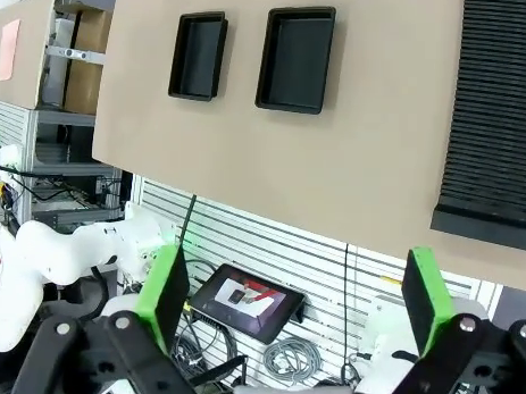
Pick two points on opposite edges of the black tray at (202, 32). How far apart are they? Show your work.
Physical size ≈ 19.2 cm
Edge pixels: (191, 99), (204, 13)
Apparent size = √((204 - 191)² + (99 - 13)²) = 87 px
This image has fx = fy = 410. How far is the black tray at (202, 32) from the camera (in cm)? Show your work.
Depth = focal length × physical size / apparent size = 410 × 19.2 / 87 = 90.5 cm
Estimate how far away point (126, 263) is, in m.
1.041
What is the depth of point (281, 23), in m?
0.759
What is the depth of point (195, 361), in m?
1.006
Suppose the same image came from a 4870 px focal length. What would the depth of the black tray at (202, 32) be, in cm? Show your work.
Depth = focal length × physical size / apparent size = 4870 × 19.2 / 87 = 1074.8 cm
